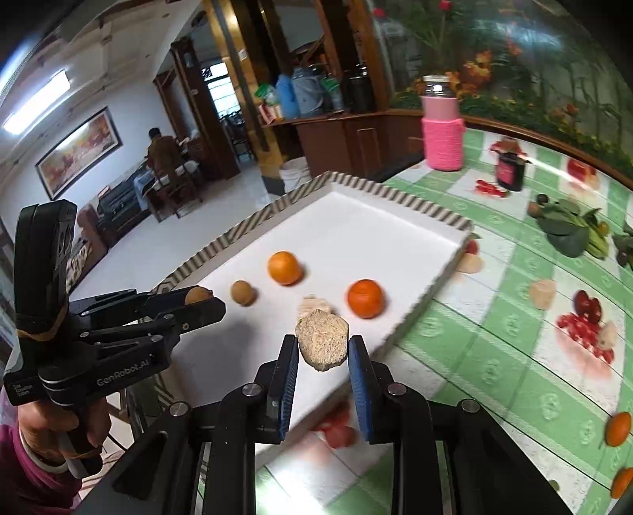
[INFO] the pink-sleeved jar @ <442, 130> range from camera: 32.5 centimetres
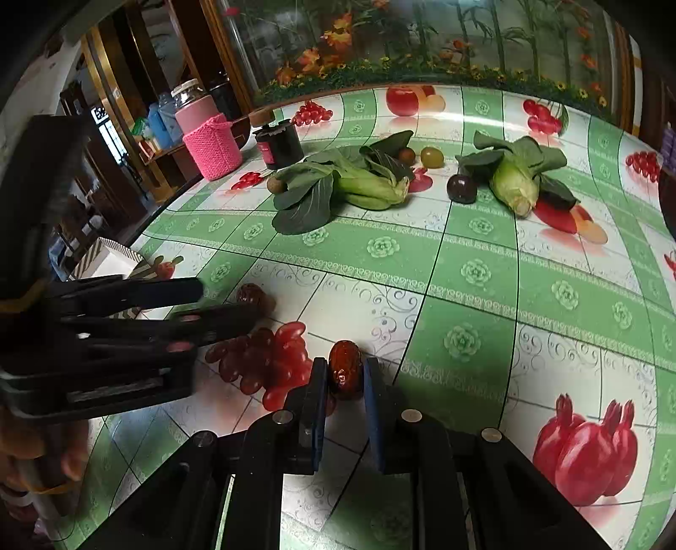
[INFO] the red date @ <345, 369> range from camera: 11.3 centimetres
